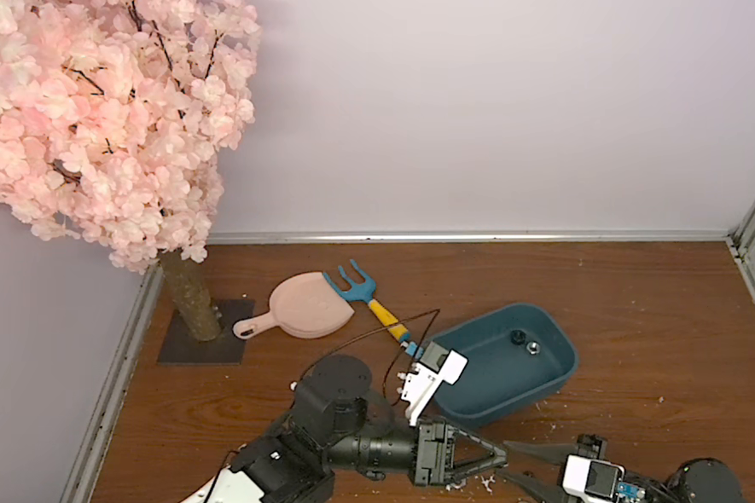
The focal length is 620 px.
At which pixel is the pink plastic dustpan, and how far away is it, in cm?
(303, 305), 113.5 cm
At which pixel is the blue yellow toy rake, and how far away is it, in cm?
(357, 286), 114.8 cm
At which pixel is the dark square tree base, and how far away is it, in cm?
(228, 347), 107.3 cm
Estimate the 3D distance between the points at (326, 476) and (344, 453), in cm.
3.4
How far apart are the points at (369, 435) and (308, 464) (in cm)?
6.6
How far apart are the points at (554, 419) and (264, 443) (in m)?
0.532
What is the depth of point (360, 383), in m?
0.584
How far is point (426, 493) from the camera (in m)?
0.899
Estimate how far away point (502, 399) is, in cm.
93.4
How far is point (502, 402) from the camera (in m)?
0.926
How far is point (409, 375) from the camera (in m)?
0.657
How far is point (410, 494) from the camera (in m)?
0.904
